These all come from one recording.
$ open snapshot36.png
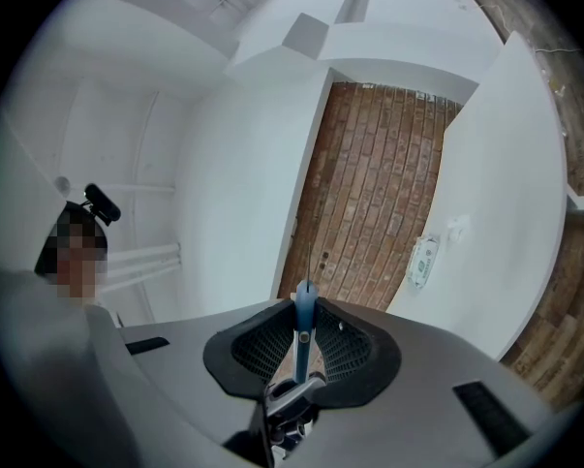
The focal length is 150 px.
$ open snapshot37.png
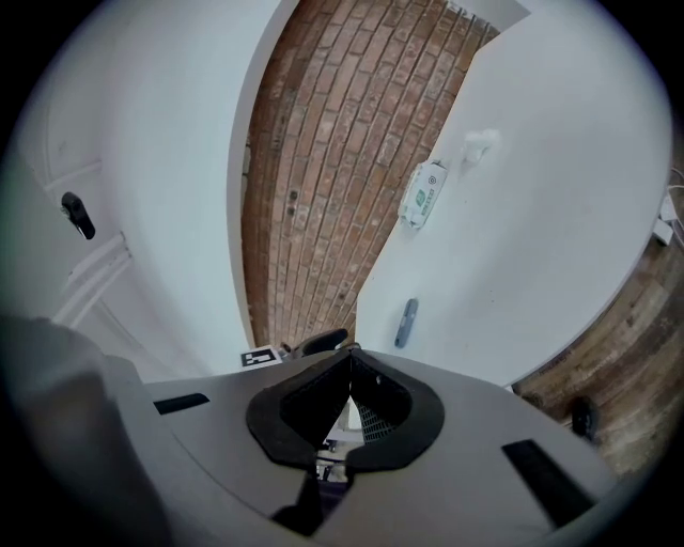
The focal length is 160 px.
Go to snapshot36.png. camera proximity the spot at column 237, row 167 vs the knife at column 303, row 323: the knife at column 303, row 323
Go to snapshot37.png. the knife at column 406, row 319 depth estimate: 31 centimetres
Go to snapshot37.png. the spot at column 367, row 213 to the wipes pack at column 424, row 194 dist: 31 centimetres
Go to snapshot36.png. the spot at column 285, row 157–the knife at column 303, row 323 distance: 77 centimetres
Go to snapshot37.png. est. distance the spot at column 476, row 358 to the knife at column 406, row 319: 17 centimetres
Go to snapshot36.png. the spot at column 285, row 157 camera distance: 71 centimetres
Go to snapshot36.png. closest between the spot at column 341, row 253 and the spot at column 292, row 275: the spot at column 341, row 253
